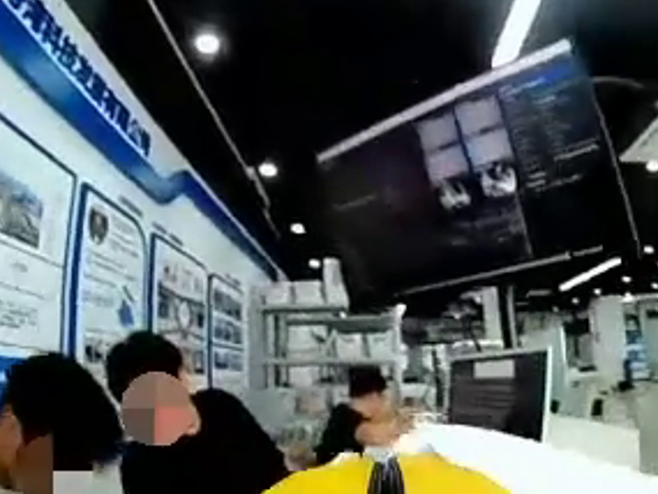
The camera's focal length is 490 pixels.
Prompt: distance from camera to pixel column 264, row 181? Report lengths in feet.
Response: 14.6 ft

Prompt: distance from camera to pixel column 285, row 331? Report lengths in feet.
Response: 17.9 ft

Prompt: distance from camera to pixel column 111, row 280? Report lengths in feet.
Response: 7.2 ft

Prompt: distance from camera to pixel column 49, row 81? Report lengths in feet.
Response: 5.5 ft

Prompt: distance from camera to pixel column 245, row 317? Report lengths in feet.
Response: 15.0 ft

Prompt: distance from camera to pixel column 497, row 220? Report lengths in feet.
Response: 2.6 ft

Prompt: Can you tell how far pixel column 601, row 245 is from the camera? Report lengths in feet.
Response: 2.2 ft

